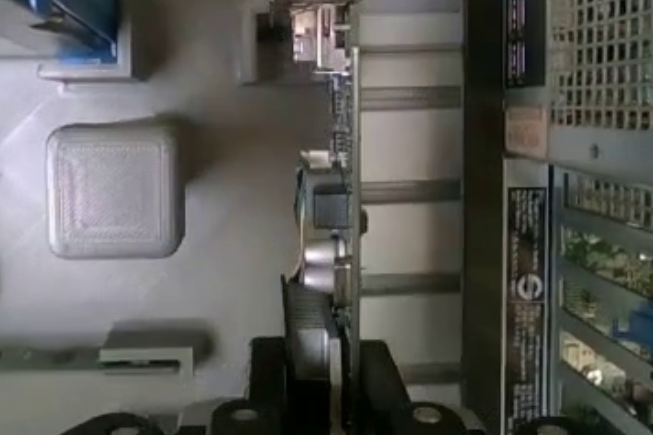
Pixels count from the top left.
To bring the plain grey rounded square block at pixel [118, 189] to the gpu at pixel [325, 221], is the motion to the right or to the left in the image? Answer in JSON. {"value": "right"}
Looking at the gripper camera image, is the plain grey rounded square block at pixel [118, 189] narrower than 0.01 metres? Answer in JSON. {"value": false}
